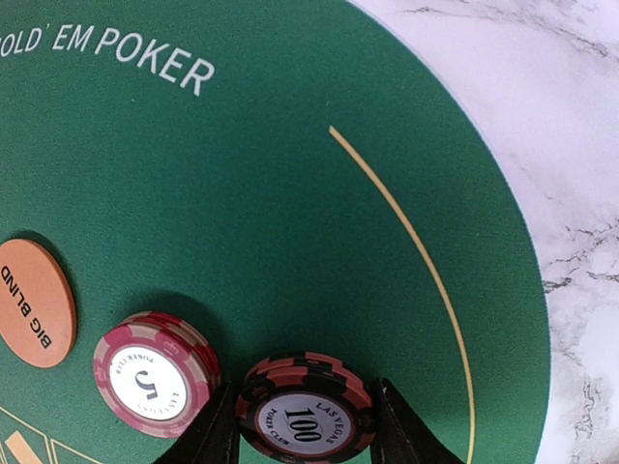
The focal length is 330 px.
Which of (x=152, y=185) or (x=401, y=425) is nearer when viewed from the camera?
(x=401, y=425)

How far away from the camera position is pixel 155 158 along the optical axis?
0.296 feet

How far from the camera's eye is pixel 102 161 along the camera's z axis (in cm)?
9.0

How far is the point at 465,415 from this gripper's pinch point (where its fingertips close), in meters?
0.06

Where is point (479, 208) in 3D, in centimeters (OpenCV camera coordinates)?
(5.3, -0.6, 9.1)

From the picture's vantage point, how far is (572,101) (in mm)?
91

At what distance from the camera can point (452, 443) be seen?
9.6 cm

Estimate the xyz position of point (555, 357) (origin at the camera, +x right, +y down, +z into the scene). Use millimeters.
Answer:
(98, 49, 96)

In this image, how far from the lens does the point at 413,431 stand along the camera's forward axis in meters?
0.06

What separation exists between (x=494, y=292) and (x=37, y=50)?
18.7 cm

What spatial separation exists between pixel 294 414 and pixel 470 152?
0.298 ft

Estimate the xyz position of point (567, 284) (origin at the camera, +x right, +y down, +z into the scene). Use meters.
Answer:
(0.098, 0.020, 0.095)

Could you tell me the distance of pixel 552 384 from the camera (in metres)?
0.10

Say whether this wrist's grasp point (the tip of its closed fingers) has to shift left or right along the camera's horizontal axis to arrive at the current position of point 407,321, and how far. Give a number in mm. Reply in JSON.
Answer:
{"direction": "right", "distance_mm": 30}

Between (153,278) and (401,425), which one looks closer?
(401,425)

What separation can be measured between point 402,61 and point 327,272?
0.07 meters

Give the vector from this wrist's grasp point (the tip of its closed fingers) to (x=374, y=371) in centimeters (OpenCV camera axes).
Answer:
(2.1, -0.8, 0.0)

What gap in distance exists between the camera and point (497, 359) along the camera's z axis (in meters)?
0.09

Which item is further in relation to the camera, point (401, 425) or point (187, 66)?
point (187, 66)

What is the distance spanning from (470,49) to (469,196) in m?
0.05

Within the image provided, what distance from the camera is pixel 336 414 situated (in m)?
0.08

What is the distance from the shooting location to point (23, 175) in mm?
91

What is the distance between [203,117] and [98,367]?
0.08 meters

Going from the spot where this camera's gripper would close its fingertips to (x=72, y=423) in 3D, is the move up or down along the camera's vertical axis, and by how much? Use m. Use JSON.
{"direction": "down", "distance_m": 0.027}

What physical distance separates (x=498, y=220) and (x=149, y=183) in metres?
0.11
